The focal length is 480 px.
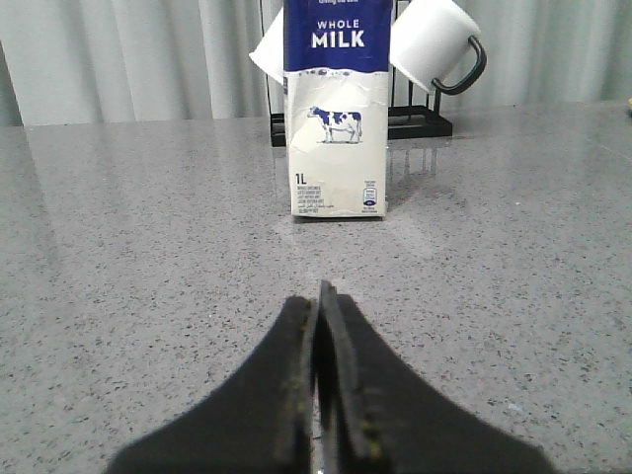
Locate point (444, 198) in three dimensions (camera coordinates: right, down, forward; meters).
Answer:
(0.109, -0.014, 0.412)

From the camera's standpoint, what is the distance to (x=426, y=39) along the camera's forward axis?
0.526 m

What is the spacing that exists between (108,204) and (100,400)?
0.255 meters

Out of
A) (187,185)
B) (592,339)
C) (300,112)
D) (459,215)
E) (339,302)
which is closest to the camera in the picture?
(339,302)

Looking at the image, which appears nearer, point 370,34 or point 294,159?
point 370,34

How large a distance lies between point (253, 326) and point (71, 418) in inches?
3.57

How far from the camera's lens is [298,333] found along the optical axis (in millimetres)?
96

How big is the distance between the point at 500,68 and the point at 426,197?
43.4cm

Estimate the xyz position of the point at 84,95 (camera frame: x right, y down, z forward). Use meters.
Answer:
(-0.350, -0.181, 0.736)

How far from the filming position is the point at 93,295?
293mm

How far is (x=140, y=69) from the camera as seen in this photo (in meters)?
0.721

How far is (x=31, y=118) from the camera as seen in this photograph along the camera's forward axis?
29.31 inches

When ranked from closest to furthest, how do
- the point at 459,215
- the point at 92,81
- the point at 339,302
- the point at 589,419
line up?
the point at 339,302 < the point at 589,419 < the point at 459,215 < the point at 92,81

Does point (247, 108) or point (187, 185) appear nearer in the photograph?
point (187, 185)

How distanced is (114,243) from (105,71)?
464mm

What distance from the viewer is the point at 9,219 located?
0.410 metres

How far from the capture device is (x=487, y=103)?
0.767 m

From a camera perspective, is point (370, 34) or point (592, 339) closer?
point (592, 339)

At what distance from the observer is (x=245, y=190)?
45.4 cm

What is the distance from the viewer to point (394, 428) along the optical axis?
64 millimetres

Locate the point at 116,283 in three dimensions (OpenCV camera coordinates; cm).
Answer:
(-12.5, 4.3, 30.4)

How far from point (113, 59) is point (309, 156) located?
504mm

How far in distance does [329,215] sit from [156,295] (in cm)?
14.0
